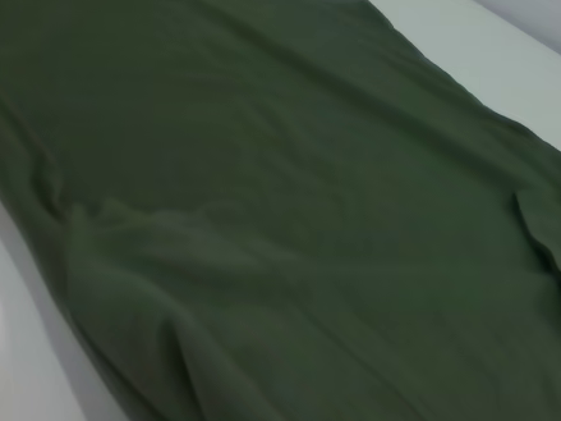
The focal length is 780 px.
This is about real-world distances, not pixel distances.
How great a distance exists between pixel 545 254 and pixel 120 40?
314 millimetres

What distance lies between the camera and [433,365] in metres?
0.350

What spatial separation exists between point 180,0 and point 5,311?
0.439m

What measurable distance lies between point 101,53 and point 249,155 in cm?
13.2

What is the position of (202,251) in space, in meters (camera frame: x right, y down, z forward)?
(-0.035, 0.019, 0.351)

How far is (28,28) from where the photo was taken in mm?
500

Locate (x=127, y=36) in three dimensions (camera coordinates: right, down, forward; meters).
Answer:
(-0.110, -0.125, 0.553)

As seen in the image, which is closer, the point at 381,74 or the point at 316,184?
the point at 316,184

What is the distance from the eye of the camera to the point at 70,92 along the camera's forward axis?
44.8cm

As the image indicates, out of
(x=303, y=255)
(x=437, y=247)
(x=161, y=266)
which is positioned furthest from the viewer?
(x=437, y=247)

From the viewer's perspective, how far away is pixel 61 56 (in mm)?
484

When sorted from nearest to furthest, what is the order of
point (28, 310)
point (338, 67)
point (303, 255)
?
point (28, 310) < point (303, 255) < point (338, 67)

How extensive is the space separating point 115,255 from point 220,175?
0.118m

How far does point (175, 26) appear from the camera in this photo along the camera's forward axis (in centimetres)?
60.8

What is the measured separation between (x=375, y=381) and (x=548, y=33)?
870mm

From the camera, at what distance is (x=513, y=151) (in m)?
0.635

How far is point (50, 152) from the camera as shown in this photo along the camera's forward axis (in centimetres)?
37.8

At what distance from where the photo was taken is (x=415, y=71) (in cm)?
73.5

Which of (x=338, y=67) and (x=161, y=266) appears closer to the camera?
(x=161, y=266)

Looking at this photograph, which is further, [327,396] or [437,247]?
[437,247]

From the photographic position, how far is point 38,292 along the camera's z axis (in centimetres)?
29.8

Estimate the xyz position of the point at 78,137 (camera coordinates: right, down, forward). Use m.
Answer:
(-0.106, -0.038, 0.404)

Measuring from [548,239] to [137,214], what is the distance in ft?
0.906
